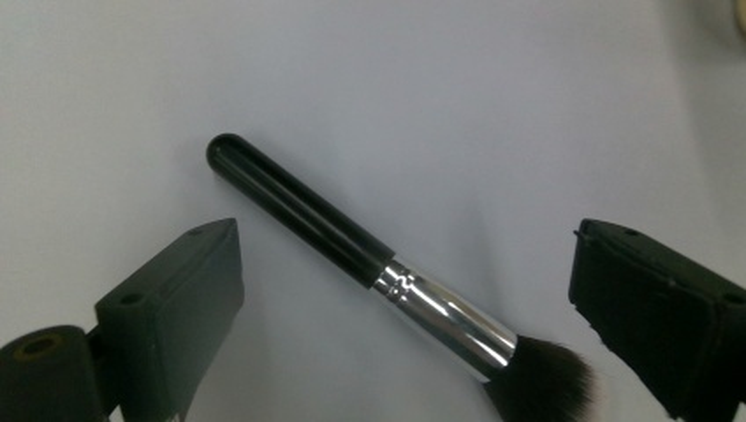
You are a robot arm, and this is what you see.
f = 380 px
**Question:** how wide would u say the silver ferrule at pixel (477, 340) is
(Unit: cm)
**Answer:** 1.7 centimeters.

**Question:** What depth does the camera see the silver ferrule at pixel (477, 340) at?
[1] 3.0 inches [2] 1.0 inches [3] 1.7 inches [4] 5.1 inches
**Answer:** 4

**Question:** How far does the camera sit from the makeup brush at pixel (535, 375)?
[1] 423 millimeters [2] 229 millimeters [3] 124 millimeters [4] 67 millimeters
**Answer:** 3

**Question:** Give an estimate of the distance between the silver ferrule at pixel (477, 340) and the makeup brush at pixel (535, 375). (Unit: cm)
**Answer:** 2.1 centimeters.

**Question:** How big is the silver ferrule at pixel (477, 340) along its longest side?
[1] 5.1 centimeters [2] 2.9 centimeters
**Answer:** 1

